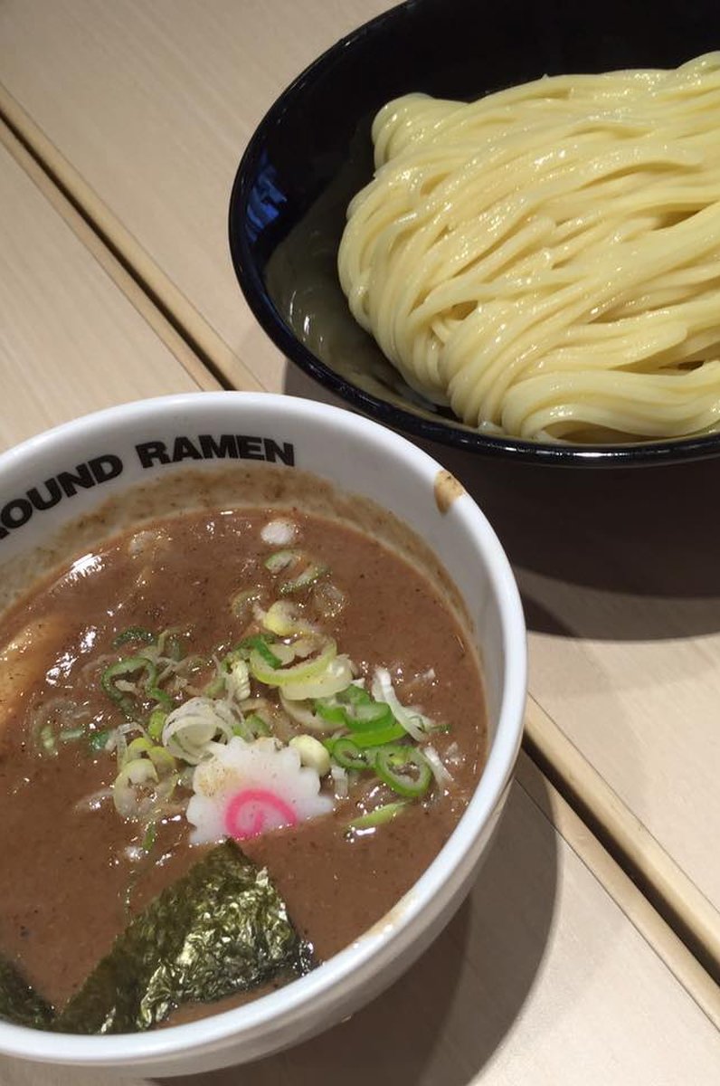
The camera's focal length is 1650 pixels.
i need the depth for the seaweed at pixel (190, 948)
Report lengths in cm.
34.9 centimeters.
